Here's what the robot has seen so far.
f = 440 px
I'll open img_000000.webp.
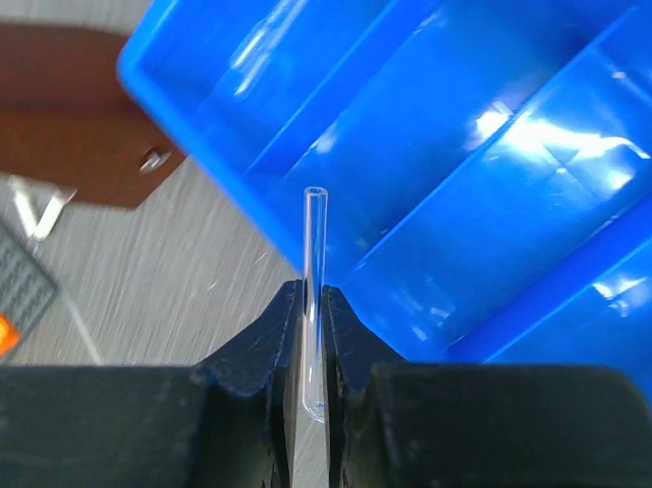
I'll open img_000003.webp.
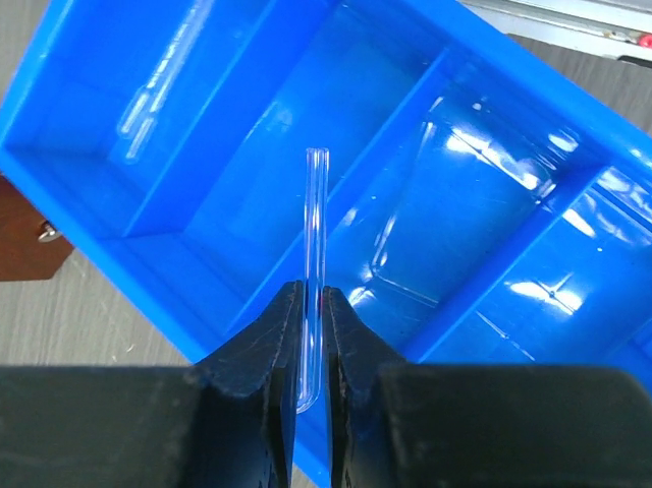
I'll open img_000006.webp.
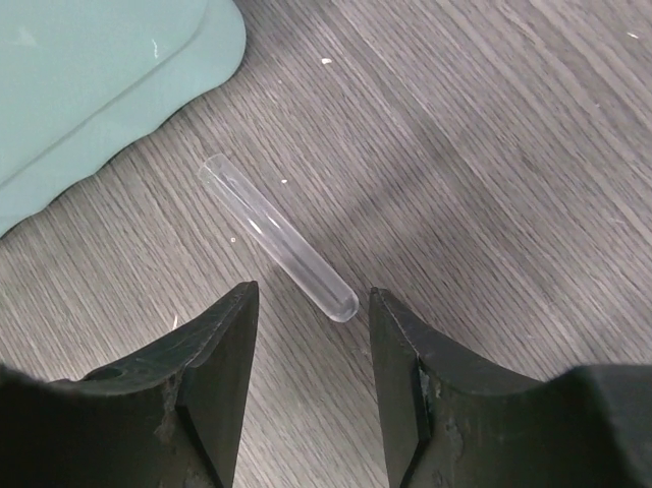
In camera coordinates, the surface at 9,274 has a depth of 20.1cm.
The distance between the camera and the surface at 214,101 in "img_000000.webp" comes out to 29.6cm.
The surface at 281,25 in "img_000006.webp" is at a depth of 16.2cm.
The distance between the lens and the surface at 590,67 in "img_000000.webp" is 24.6cm.
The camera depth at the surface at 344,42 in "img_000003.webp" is 26.0cm.
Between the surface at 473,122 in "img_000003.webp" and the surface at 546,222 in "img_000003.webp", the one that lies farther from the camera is the surface at 473,122 in "img_000003.webp".
